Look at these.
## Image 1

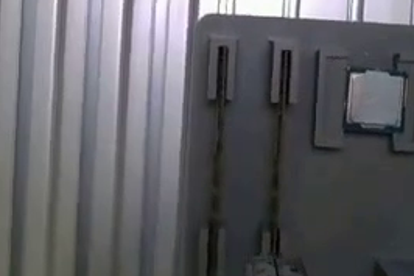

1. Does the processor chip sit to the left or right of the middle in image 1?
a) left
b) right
b
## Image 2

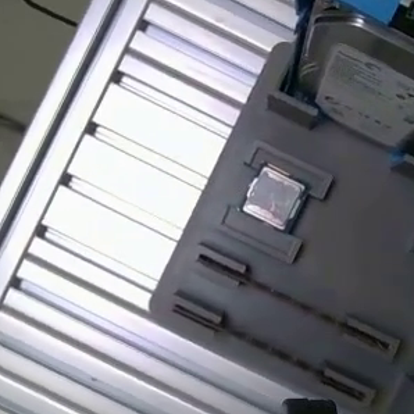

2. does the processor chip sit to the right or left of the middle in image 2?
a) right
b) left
a
